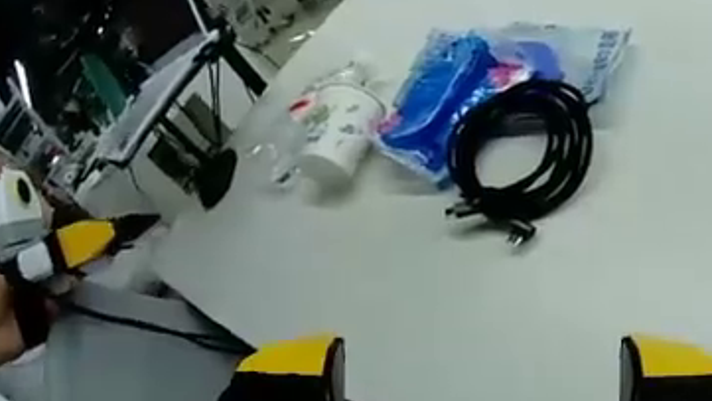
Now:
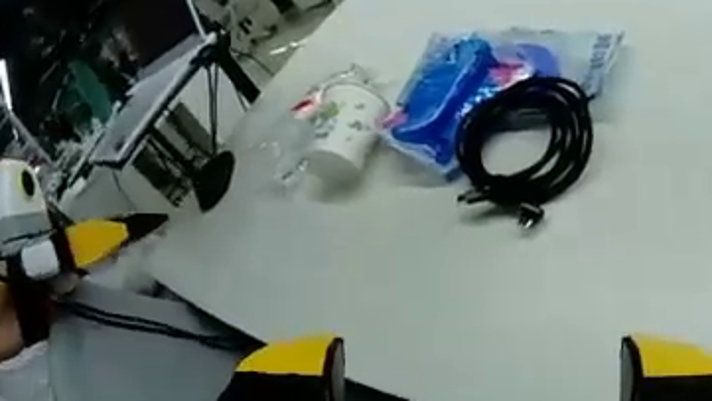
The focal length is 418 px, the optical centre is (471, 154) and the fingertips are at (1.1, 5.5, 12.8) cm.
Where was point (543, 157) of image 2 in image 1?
[538, 168]
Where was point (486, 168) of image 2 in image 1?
[478, 179]
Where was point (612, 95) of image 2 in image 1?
[615, 98]
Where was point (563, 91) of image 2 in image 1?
[562, 96]
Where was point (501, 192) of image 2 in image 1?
[493, 205]
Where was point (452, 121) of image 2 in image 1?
[446, 125]
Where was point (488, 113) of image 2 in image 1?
[484, 116]
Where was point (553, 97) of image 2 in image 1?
[552, 101]
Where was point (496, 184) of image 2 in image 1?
[487, 197]
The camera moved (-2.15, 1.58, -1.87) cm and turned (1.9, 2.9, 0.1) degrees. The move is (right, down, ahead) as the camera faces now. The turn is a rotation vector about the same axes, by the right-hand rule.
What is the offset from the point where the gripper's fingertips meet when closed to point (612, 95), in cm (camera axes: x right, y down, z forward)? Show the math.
Match in image 1: (615, 98)
Lens distortion: small
Without the rotation = (615, 98) rotated by (-1.9, -2.9, -0.1) degrees = (591, 113)
Shift in x = 591 - 612 = -21 px
Pixels from centre = 591 - 471 = 120 px
Depth = (focal length * move right - pixels from centre * move ahead) / shift = (418 * (-2.15) - 120 * (-1.87)) / (-21) = (-898.7 - (-224.4)) / (-21) = -674.3 / (-21) = 32.1 cm
Right of the camera ≈ 11.4 cm
Down from the camera ≈ -4.8 cm
Offset = (right, down, depth) - fingertips = (11.4, -4.8, 32.1) - (1.1, 5.5, 12.8) = (10.3, -10.3, 19.3) cm
If I closed now, would that point be between the fingertips? no
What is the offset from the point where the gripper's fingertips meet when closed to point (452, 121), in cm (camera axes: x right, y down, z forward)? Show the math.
Match in image 1: (446, 125)
Lens distortion: small
Without the rotation = (446, 125) rotated by (-1.9, -2.9, -0.1) degrees = (425, 139)
Shift in x = 425 - 452 = -27 px
Pixels from centre = 425 - 471 = -46 px
Depth = (focal length * move right - pixels from centre * move ahead) / shift = (418 * (-2.15) - (-46) * (-1.87)) / (-27) = (-898.7 - 86.02) / (-27) = -984.72 / (-27) = 36.5 cm
Right of the camera = (x - centre x) * depth / focal length = (452 - 471) * 36.5 / 418 = -1.7 cm
Down from the camera = (y - centre y) * depth / focal length = (121 - 154) * 36.5 / 418 = -2.9 cm
Offset = (right, down, depth) - fingertips = (-1.7, -2.9, 36.5) - (1.1, 5.5, 12.8) = (-2.8, -8.4, 23.7) cm
If I closed now, would that point be between the fingertips? no
